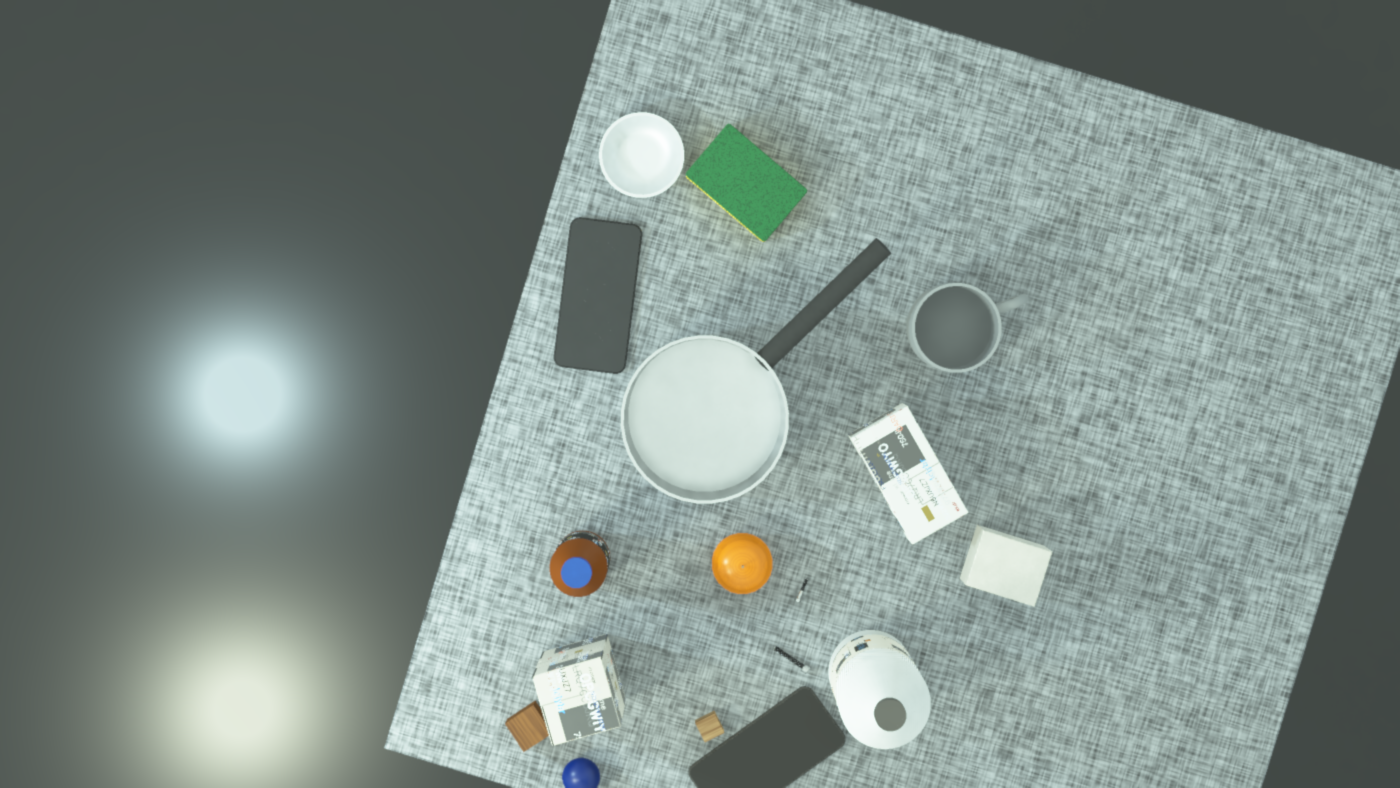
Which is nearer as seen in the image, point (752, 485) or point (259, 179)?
point (752, 485)

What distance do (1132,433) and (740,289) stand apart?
43.5cm

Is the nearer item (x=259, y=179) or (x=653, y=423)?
(x=653, y=423)

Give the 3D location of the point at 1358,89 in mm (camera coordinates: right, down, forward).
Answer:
(833, -385, 3637)

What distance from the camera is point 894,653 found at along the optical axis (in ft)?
9.266

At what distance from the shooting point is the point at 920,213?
9.807 feet

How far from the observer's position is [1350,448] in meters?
2.998

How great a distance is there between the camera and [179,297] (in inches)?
143.50

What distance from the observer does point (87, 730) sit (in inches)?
144.27

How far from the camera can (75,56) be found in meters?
3.634

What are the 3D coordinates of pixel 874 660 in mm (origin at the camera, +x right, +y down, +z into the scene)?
(168, 257, 2771)

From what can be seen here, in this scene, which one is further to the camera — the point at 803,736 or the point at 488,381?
the point at 488,381

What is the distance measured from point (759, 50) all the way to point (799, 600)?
57.3 centimetres

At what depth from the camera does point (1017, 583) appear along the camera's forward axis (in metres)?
2.933

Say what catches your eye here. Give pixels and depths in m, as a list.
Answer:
- bowl (641,155): 2.983 m
- bottle (580,563): 2.842 m

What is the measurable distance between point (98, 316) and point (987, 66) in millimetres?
1273

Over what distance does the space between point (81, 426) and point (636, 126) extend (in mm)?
1036

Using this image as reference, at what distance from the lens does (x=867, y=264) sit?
287.0 cm
